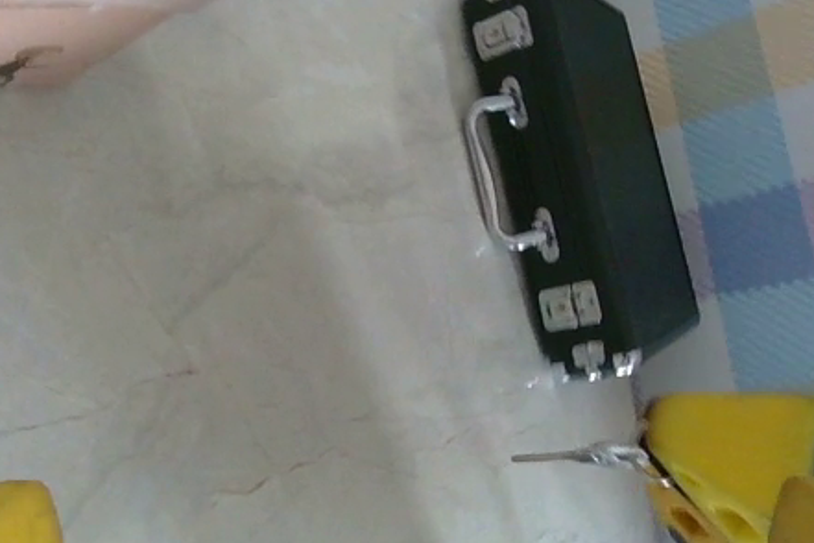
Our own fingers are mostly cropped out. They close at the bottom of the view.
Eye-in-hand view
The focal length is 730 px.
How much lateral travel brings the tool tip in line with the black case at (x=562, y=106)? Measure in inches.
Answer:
right 4.2in
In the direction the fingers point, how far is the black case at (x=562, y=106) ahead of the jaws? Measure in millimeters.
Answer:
415mm
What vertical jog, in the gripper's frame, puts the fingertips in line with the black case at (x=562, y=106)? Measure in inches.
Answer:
down 2.3in
